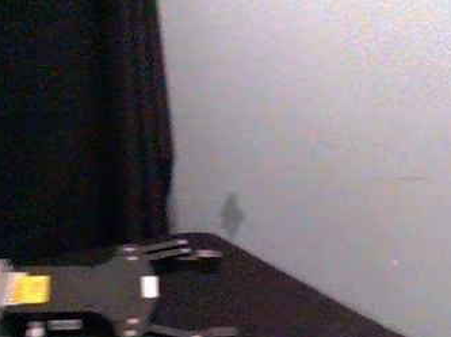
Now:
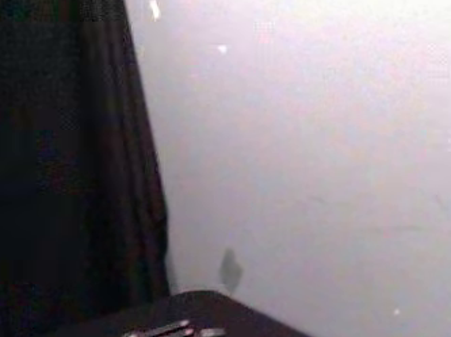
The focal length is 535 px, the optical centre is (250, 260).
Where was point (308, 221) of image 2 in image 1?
[315, 166]
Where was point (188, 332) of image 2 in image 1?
[186, 251]
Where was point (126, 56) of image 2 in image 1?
out of view
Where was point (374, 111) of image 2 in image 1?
[395, 53]
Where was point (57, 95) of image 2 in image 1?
[71, 18]
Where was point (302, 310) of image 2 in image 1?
[300, 257]
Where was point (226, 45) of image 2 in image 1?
out of view
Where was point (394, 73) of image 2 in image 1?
[421, 14]
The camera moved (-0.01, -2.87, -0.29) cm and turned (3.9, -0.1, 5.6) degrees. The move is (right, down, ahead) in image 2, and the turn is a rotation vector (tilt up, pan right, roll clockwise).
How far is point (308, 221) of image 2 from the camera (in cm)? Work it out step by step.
Match in image 1: (315, 166)
Lens distortion: small
With the camera's turn undone = (315, 166) rotated by (-3.9, 0.1, -5.6) degrees = (308, 197)
Parallax in y = 197 - 221 = -24 px
Pixels from centre = 197 - 260 = -63 px
Depth = (focal length * move down - pixels from centre * move ahead) / parallax = (535 * (-2.87) - (-63) * (-0.29)) / (-24) = (-1535.45 - 18.27) / (-24) = -1553.72 / (-24) = 64.7 cm
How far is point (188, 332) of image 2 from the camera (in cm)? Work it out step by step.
Match in image 1: (186, 251)
Lens distortion: small
With the camera's turn undone = (186, 251) rotated by (-3.9, 0.1, -5.6) degrees = (188, 294)
Parallax in y = 294 - 332 = -38 px
Pixels from centre = 294 - 260 = 34 px
Depth = (focal length * move down - pixels from centre * move ahead) / parallax = (535 * (-2.87) - 34 * (-0.29)) / (-38) = (-1535.45 - (-9.86)) / (-38) = -1525.59 / (-38) = 40.1 cm
